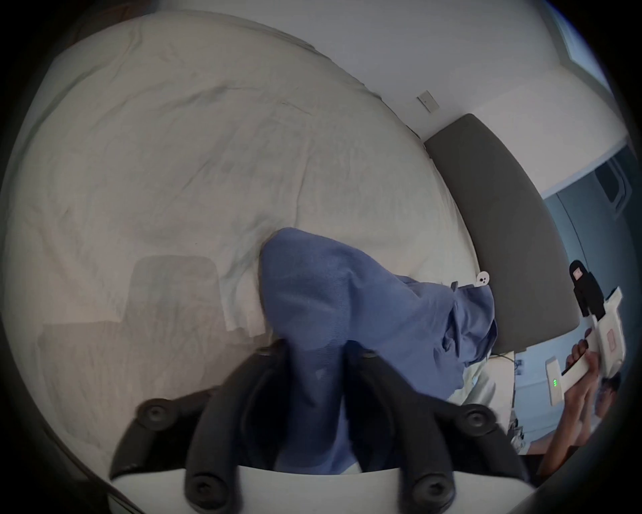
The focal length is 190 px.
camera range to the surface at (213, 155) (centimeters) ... 11.1
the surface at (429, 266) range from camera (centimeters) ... 27.8
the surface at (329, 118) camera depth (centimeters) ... 25.3
